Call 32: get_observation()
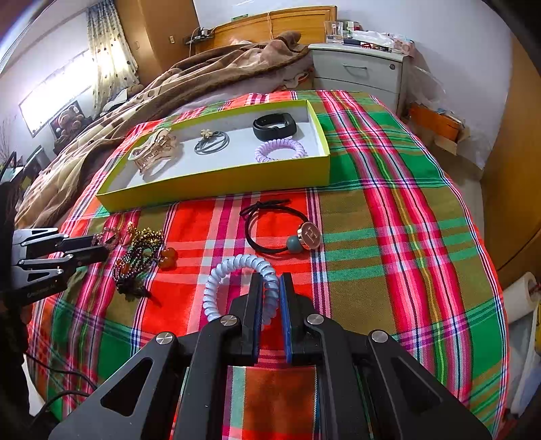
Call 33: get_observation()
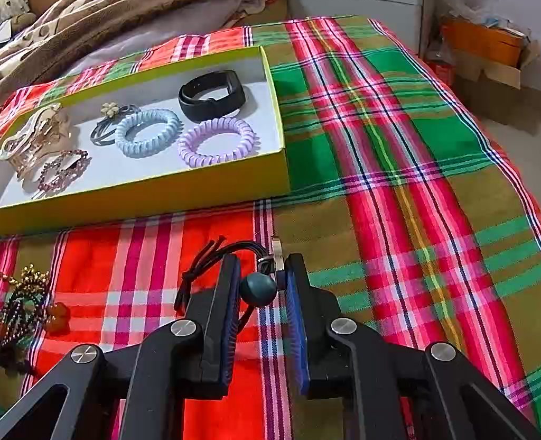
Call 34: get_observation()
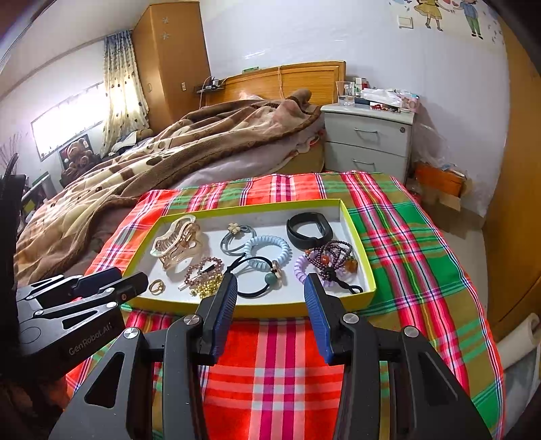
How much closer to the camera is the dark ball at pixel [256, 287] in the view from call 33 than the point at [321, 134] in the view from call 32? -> 7.6 cm
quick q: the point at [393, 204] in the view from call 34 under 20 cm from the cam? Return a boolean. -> False
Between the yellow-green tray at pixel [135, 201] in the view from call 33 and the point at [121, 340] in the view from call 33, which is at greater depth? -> The yellow-green tray at pixel [135, 201] in the view from call 33
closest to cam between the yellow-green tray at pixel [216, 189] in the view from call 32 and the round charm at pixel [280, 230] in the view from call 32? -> The round charm
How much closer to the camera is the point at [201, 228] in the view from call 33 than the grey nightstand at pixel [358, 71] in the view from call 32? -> 42.1 cm
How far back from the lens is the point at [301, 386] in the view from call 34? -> About 13.3 cm
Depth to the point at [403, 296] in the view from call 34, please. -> About 17.8 cm
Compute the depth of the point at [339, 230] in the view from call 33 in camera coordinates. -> About 17.2 cm
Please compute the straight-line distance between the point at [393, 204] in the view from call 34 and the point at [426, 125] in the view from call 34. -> About 87.3 cm
